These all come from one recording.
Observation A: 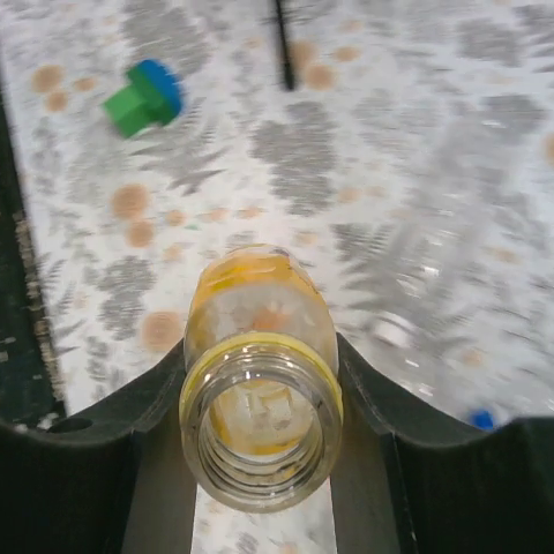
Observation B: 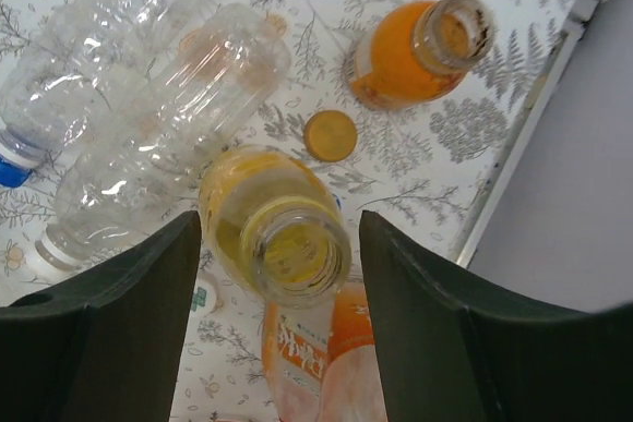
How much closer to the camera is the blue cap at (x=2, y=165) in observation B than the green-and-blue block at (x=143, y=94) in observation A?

210 mm.

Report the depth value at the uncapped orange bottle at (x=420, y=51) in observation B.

Approx. 239 mm.

